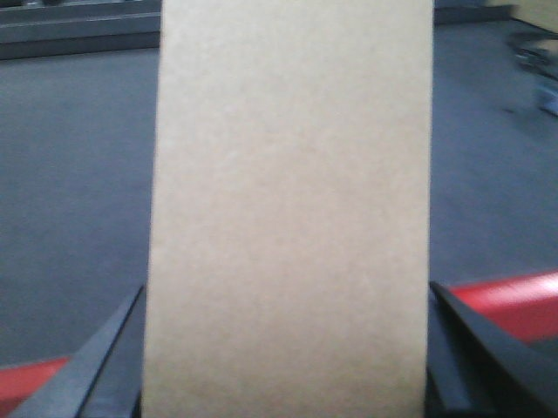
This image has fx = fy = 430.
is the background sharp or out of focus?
The background is out of focus.

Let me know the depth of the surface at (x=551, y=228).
Maybe 57.1 cm.

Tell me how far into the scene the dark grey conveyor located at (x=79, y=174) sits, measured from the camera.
The dark grey conveyor located at (x=79, y=174) sits about 68.9 cm away.

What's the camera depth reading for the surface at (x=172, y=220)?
Looks like 8.2 cm.

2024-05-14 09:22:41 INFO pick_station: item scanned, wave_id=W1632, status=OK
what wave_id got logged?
W1632

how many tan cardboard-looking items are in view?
Just one

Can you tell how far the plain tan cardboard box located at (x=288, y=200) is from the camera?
Estimated at 8.2 cm.

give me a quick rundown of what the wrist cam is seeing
A plain tan, cardboard-like surface fills the middle of the view, right up close. Behind it is a blurry dark grey surface that looks like a conveyor belt, with a red bar running across the lower part. Dark gripper parts show at the bottom on both sides.

